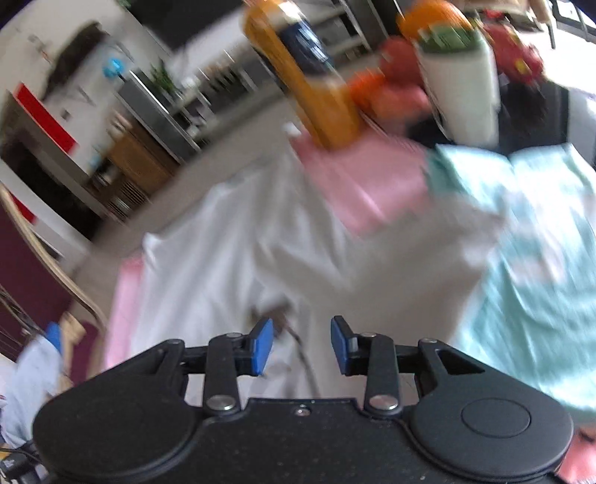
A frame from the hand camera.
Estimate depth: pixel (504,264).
150 mm.
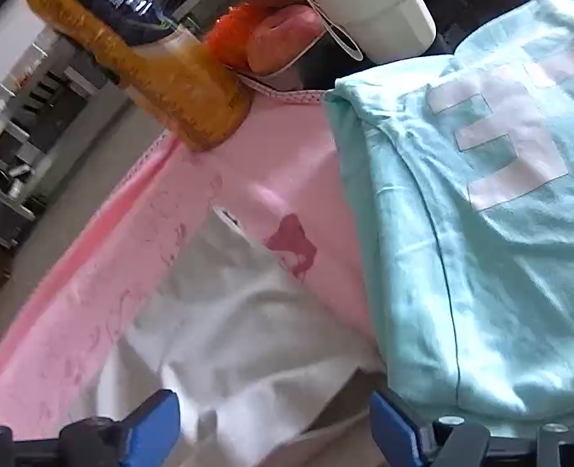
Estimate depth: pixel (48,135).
2065 mm.
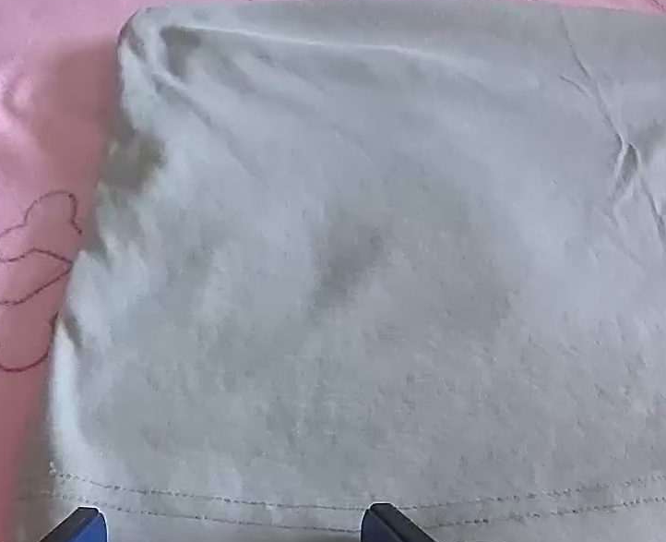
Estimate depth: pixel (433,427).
173 mm.
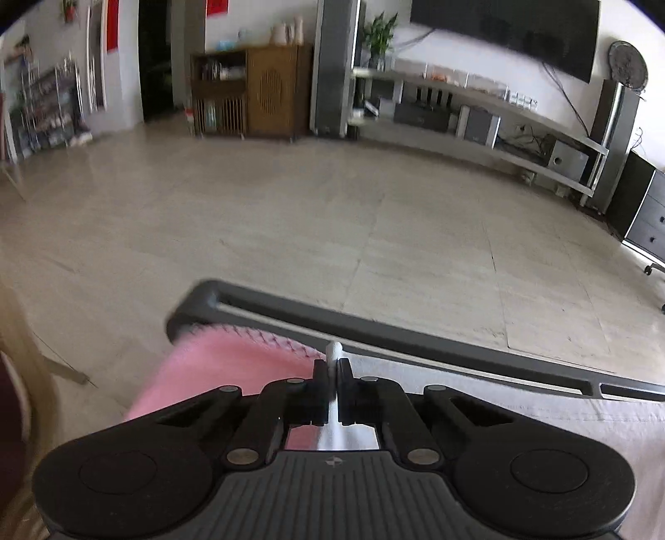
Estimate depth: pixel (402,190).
1271 mm.
